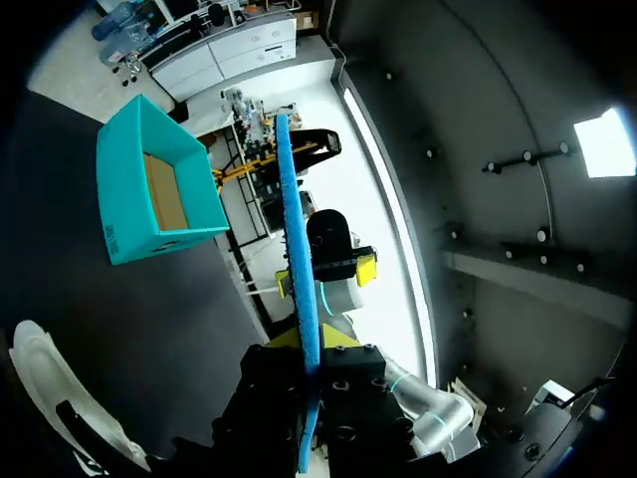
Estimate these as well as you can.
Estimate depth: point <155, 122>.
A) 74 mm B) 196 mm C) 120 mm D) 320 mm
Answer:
D
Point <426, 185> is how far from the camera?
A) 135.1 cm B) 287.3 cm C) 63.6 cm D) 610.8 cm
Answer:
B
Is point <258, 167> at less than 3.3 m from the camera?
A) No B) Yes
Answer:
B
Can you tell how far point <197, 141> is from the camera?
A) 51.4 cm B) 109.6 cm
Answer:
A
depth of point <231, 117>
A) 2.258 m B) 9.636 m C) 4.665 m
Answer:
A
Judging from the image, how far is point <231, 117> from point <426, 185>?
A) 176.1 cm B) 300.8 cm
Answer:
B
